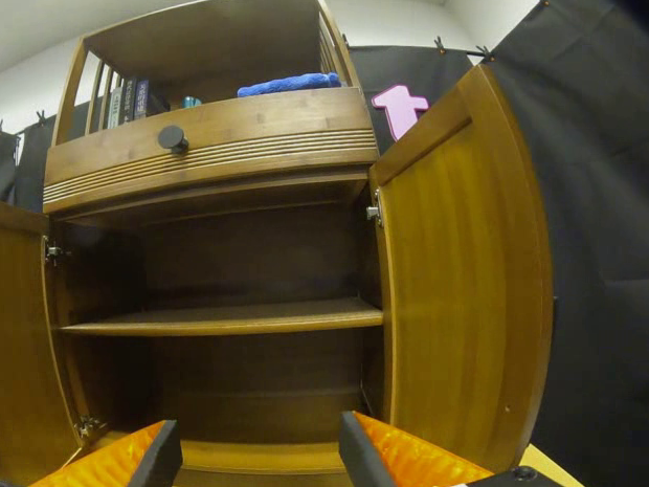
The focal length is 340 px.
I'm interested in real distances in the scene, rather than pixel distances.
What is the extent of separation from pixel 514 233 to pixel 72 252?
2.173ft

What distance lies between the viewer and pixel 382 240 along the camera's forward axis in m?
0.454

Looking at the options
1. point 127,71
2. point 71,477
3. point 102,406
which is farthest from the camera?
point 127,71

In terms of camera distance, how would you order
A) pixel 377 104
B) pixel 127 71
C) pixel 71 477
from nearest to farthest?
pixel 71 477 → pixel 127 71 → pixel 377 104

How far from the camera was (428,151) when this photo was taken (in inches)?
12.01

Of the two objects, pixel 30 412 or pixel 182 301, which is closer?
pixel 30 412

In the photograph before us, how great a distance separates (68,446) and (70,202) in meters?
0.484

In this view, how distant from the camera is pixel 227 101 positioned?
0.471 meters

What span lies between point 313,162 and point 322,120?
0.083 metres

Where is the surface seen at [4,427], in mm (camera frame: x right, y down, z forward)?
(-410, 273, 218)

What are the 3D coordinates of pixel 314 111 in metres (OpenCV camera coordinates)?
(-0.006, -0.231, 0.483)

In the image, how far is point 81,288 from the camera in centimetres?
50.7

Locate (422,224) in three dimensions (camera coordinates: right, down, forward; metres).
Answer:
(0.105, -0.024, 0.348)

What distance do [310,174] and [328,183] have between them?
0.037 meters

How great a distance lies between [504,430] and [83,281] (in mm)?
691

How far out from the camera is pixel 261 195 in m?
0.532

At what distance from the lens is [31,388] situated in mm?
308

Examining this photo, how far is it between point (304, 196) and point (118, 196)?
0.312 metres

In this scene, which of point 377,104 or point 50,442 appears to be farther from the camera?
point 377,104

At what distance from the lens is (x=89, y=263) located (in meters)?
0.548

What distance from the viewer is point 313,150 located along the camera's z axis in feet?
1.547

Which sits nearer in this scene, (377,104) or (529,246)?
(529,246)

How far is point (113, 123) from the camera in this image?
68.6 centimetres
